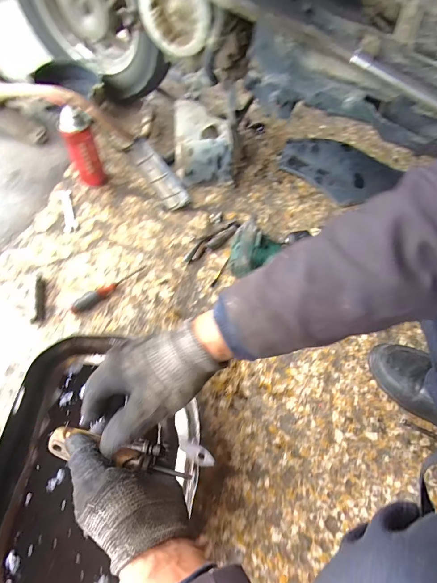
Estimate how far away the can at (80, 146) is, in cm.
68.1
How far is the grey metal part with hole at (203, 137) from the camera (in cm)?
77.9
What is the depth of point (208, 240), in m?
0.678
